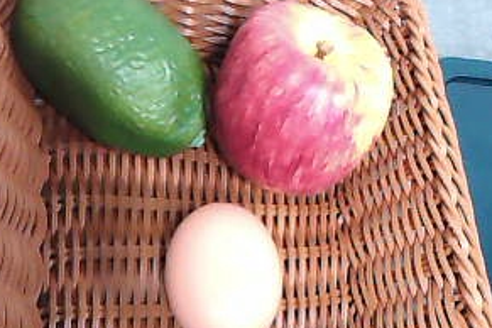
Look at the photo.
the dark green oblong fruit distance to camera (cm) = 27.9
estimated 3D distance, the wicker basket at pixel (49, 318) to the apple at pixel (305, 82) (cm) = 13.0
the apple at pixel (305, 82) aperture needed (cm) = 6.7
